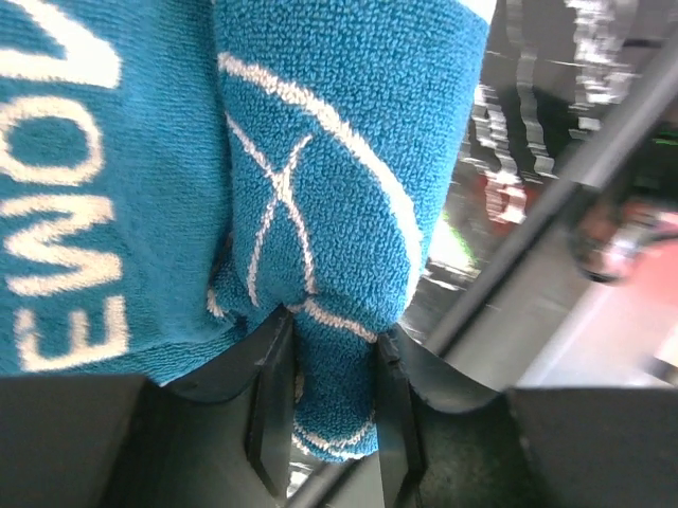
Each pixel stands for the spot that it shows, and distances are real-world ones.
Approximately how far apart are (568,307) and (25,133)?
1.267 ft

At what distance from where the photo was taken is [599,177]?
30.6 cm

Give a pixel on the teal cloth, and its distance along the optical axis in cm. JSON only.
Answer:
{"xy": [318, 158], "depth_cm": 10.2}

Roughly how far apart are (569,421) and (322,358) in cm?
8.7

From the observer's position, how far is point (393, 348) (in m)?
0.10

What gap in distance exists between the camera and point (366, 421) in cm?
11.9

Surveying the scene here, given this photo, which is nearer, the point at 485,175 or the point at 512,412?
the point at 512,412

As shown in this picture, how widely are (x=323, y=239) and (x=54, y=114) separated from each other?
0.246 feet

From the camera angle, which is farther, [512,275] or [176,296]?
[512,275]

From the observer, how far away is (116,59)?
10.5 cm

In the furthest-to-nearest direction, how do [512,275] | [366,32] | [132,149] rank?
1. [512,275]
2. [132,149]
3. [366,32]

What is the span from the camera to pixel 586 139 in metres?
0.28

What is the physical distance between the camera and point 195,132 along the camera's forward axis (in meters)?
0.12

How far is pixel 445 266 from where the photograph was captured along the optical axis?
0.799 ft

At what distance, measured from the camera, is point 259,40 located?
0.10m

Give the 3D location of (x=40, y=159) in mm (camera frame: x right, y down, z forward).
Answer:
(-77, -26, 106)

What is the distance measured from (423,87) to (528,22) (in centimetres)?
15.6

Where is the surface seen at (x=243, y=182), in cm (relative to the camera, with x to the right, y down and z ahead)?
(-2.7, -2.1, 11.5)
